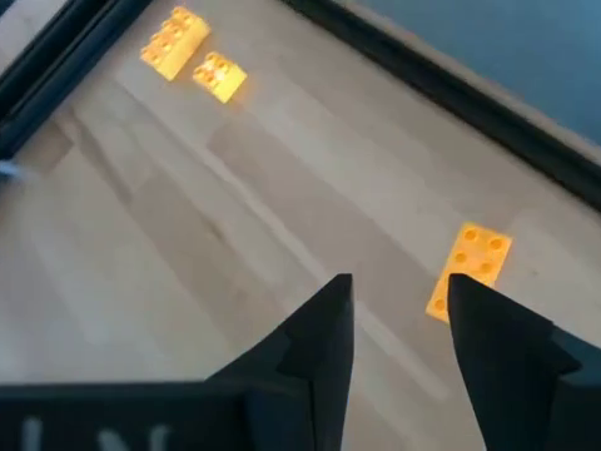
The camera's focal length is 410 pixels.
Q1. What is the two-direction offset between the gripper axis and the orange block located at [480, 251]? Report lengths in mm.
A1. 66 mm right, 52 mm down

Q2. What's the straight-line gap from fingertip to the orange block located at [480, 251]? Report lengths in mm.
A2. 165 mm

